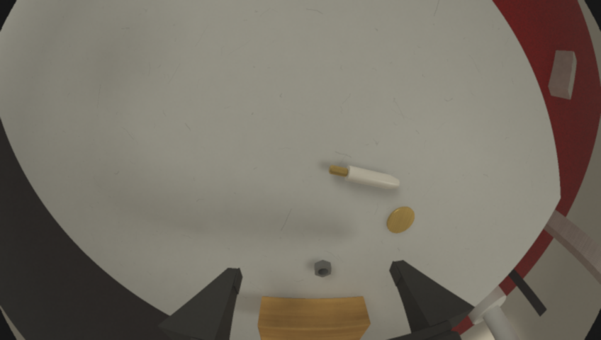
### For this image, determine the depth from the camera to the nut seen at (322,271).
15.2cm.

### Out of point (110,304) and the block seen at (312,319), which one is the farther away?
Point (110,304).

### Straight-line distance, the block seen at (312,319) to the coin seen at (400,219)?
11.3cm.

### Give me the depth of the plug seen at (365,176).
11.6cm.

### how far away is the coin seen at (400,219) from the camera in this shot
13.6cm.

